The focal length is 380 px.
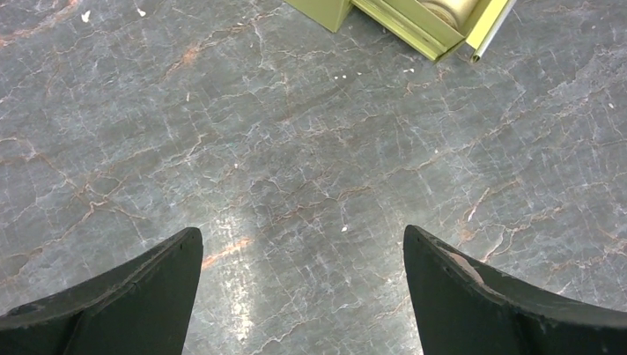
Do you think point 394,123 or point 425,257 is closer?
point 425,257

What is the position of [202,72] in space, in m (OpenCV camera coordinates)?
(-0.096, -0.090, 0.329)

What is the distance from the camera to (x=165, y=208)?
317 mm

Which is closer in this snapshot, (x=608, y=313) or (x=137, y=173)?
(x=608, y=313)

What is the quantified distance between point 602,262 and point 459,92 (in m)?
0.196

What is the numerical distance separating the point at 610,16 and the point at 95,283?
0.458m

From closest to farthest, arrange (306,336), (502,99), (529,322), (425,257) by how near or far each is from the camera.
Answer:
(529,322) < (425,257) < (306,336) < (502,99)

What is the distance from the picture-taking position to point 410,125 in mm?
337

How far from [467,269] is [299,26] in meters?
0.290

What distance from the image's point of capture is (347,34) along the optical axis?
340 millimetres

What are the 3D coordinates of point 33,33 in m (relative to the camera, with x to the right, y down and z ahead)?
(-0.240, -0.123, 0.322)

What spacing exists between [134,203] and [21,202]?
0.306 feet

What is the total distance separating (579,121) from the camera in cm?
34.7

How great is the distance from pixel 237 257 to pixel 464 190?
205 mm

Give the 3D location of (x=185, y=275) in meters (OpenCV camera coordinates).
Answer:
(-0.043, 0.032, 0.124)

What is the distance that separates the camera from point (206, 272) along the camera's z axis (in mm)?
314

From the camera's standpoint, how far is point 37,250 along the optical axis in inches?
12.08

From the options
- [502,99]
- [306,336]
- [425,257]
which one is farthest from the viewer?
[502,99]

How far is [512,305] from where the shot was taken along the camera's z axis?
0.075 meters

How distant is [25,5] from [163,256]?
0.345m

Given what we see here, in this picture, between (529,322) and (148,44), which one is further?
(148,44)

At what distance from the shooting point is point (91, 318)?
0.069 m

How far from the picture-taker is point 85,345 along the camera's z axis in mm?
67
